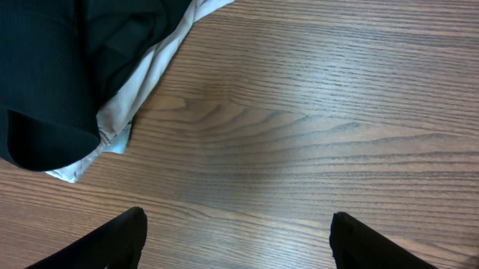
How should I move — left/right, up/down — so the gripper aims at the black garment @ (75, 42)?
left by 10.0 cm / up by 5.8 cm
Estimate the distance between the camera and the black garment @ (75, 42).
14.8 cm
